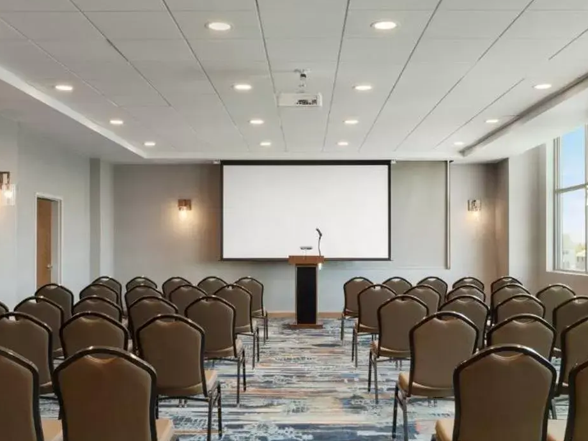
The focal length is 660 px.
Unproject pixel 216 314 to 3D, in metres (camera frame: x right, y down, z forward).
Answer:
(-0.73, 0.89, 6.25)

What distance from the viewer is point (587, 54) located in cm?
647

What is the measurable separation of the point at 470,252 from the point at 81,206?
26.3 ft

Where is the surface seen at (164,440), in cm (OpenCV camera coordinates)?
(-66, 113, 336)

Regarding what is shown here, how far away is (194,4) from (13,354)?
10.2 ft

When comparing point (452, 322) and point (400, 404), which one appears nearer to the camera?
point (452, 322)

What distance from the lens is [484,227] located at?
45.9ft

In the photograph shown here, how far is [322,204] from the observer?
1336cm

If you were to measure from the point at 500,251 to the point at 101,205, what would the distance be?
829 centimetres

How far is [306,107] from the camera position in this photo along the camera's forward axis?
334 inches

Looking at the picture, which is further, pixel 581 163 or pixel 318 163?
pixel 318 163

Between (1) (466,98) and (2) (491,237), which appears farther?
(2) (491,237)

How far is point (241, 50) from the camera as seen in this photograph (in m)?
6.24

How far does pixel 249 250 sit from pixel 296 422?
8.32 m

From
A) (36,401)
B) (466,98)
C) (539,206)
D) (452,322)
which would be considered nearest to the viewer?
(36,401)

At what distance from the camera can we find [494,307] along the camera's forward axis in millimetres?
6709

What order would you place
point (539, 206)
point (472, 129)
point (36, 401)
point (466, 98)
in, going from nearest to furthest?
1. point (36, 401)
2. point (466, 98)
3. point (472, 129)
4. point (539, 206)

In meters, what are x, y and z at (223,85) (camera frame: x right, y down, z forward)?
(-0.80, -1.53, 7.58)

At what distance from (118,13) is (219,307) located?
2708 mm

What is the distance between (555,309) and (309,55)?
3321 mm

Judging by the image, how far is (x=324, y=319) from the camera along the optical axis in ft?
43.7

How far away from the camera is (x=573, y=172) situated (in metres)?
11.6

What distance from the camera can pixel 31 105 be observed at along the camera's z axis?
823 cm
